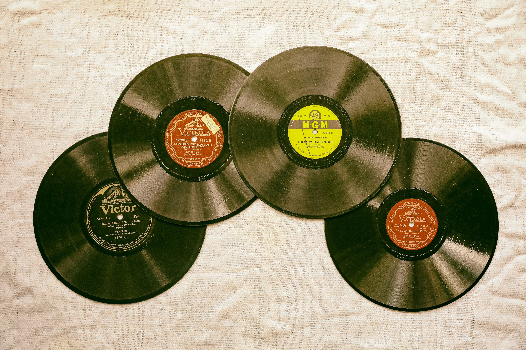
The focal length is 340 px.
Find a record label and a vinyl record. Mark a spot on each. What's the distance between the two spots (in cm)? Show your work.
Record label: at (117, 219), depth ≈ 50.2 cm
Vinyl record: at (418, 231), depth ≈ 48.9 cm
Gap in the image plane ≈ 44.4 cm
Depth gap = 50.2 - 48.9 = 1.3 cm
Distance = √(gap in the image plane² + depth gap²) = √(44.4² + 1.3²) = 44.4 cm
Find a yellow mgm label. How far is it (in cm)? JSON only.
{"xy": [314, 131], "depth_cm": 47.9}
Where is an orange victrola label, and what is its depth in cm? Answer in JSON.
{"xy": [194, 138], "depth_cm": 49.3}
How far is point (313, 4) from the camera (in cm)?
52.6
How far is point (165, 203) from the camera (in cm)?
48.4
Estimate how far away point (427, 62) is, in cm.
52.6
